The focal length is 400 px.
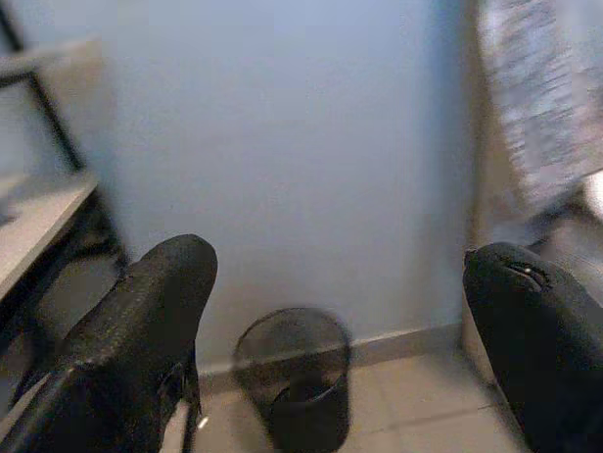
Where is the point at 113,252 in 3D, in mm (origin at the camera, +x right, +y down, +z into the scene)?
(-360, 50, 770)

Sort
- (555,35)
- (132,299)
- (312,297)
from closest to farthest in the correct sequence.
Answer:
(132,299), (555,35), (312,297)

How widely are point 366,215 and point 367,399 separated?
447 mm

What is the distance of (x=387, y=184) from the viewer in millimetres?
816

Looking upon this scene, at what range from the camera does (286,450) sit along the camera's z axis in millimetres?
881

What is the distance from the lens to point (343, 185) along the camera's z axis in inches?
31.91

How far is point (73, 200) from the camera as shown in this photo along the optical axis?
24.50 inches

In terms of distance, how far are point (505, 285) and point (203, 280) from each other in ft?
0.210

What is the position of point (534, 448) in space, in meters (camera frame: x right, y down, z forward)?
(0.042, 0.040, 0.070)

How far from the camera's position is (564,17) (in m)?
0.535

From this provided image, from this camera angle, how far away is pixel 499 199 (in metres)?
0.684

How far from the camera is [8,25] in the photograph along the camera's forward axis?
1.992 ft

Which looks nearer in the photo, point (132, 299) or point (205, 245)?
point (132, 299)

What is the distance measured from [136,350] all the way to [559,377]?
0.069 m

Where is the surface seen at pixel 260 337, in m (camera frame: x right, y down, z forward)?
(-0.096, 0.262, 0.947)

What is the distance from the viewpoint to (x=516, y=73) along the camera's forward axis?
0.552 metres

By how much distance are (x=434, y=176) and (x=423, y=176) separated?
2.3 centimetres

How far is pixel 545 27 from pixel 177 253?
0.640 metres

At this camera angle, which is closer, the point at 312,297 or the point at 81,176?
the point at 81,176

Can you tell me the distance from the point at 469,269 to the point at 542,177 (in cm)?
58.2

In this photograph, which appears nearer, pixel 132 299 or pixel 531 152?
pixel 132 299

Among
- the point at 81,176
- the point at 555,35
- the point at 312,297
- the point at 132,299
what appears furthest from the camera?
the point at 312,297

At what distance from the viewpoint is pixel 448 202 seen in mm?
841
